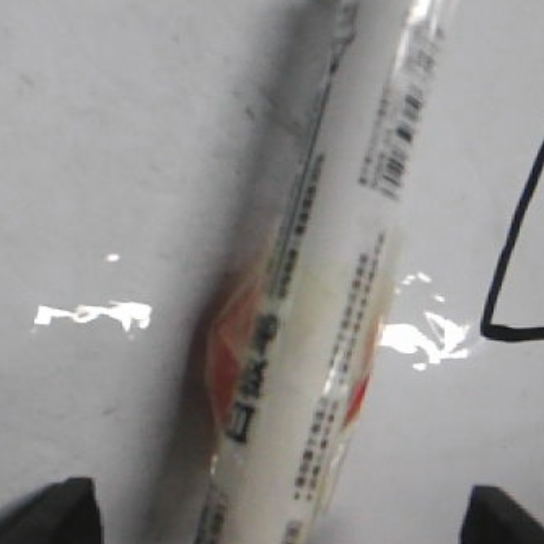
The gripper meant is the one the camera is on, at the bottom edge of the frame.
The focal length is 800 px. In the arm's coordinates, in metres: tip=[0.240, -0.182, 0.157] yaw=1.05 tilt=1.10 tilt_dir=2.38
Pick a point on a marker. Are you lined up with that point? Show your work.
Marker: at (302, 326)
Going straight down, the gripper lands at: (279, 539)
Error right in the image ≈ -0.008 m (as if seen from straight overhead; perspective puts the point's pixel right of the landing spot)
Error up in the image ≈ 0.023 m
Image right, in the arm's axes = (cos(yaw), sin(yaw)) = (cos(1.05), sin(1.05)) = (0.498, 0.867)
Image up, in the arm's axes = (-sin(yaw), cos(yaw)) = (-0.867, 0.498)
Move = error right × image right + error up × image up = -0.008 × (0.498, 0.867) + 0.023 × (-0.867, 0.498) = (-0.024, 0.005) m
Goal = tip + move = (0.240, -0.182) + (-0.024, 0.005) = (0.216, -0.177) m
Length of the move = √((-0.024)² + 0.005²) = 0.025 m
Lined up (within 0.02 m)? 0.025 ≥ 0.02, so no
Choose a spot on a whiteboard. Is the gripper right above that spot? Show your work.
Whiteboard: at (30, 155)
Going straight down, the gripper lands at: (279, 539)
Error right in the image ≈ -0.049 m
Error up in the image ≈ 0.042 m
Image right, in the arm's axes = (cos(yaw), sin(yaw)) = (cos(1.05), sin(1.05)) = (0.498, 0.867)
Image up, in the arm's axes = (-sin(yaw), cos(yaw)) = (-0.867, 0.498)
Move = error right × image right + error up × image up = -0.049 × (0.498, 0.867) + 0.042 × (-0.867, 0.498) = (-0.061, -0.022) m
Goal = tip + move = (0.240, -0.182) + (-0.061, -0.022) = (0.179, -0.204) m
Length of the move = √((-0.061)² + (-0.022)²) = 0.065 m
Lined up (within 0.02 m)? 0.065 ≥ 0.02, so no
